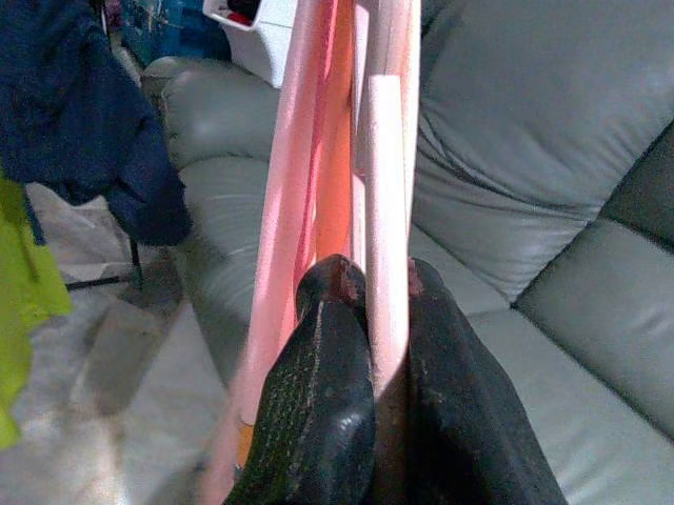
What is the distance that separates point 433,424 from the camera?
2.17 inches

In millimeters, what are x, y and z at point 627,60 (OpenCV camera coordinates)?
(478, -311, 695)

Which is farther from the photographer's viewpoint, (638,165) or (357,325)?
(638,165)

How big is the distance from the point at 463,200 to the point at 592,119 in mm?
258

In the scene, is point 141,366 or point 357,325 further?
point 141,366

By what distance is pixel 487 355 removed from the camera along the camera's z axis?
0.066 meters

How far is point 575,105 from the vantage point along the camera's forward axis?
0.736 meters

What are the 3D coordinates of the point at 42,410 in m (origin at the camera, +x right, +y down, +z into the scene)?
(-0.575, 0.316, 0.825)

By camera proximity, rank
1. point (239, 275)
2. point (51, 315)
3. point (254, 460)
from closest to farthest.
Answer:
point (254, 460)
point (239, 275)
point (51, 315)

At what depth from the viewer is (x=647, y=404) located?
2.005 ft

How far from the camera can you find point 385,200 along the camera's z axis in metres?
0.066

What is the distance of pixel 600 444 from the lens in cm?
53.8

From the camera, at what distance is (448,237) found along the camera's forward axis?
86.3cm

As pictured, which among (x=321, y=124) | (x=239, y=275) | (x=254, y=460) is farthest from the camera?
(x=239, y=275)

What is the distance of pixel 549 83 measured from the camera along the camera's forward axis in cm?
75.9

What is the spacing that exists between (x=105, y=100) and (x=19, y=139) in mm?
116

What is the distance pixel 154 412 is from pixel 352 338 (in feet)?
3.067

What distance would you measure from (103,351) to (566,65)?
1.095 metres

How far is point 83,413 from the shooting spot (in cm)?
83.4

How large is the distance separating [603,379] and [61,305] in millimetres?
941

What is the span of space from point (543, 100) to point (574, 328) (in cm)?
40.7

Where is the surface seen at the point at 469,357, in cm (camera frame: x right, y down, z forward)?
(1.9, 1.6, 6.1)
